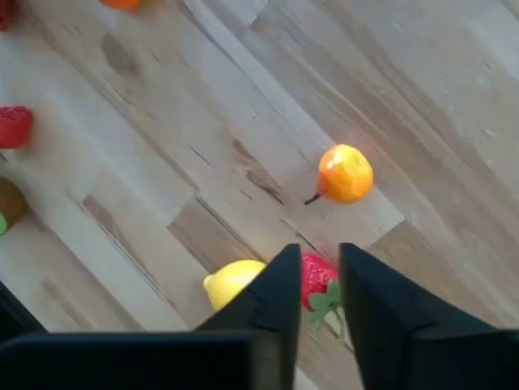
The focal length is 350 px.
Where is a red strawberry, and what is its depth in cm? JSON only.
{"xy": [1, 122], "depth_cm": 24.9}
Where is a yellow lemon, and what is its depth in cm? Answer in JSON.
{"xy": [225, 283], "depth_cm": 21.6}
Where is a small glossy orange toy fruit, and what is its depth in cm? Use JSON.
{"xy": [345, 171], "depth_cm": 18.5}
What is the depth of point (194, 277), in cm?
26.2
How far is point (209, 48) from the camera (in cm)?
21.4
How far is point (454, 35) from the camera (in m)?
0.176
